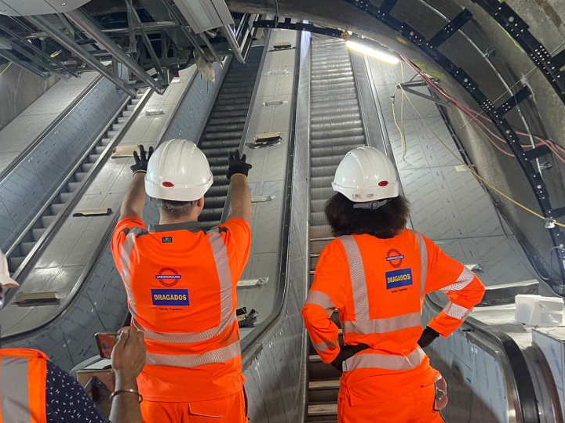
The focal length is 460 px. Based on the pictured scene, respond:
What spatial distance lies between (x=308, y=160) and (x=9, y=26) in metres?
4.74

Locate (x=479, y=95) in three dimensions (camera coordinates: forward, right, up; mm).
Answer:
(4858, 2076, 1222)

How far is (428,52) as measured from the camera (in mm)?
5116

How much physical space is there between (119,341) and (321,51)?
44.6 feet

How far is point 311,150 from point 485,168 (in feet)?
11.6

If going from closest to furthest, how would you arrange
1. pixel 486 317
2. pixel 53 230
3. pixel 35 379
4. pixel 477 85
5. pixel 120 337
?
1. pixel 35 379
2. pixel 120 337
3. pixel 486 317
4. pixel 477 85
5. pixel 53 230

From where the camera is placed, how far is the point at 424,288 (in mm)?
2381

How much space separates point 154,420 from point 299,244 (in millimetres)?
4312

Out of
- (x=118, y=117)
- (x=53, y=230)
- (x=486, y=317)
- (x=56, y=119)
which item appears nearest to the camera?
(x=486, y=317)

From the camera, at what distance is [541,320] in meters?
2.81

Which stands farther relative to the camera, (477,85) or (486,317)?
(477,85)

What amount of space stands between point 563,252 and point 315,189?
13.5ft

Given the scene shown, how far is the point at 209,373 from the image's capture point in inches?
80.4

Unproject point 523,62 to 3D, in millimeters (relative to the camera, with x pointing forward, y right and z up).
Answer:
(4340, 2272, 1412)

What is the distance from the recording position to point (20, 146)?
7.77 meters

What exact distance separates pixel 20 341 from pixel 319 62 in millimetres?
10924

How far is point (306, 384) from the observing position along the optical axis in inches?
200

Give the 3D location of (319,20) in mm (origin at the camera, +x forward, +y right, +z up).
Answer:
(6042, 488, 2501)

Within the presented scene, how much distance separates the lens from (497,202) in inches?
238

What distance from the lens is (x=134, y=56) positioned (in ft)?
22.3

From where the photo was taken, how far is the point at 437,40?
4967 millimetres

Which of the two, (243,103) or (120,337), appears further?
(243,103)

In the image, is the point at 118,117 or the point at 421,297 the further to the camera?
the point at 118,117
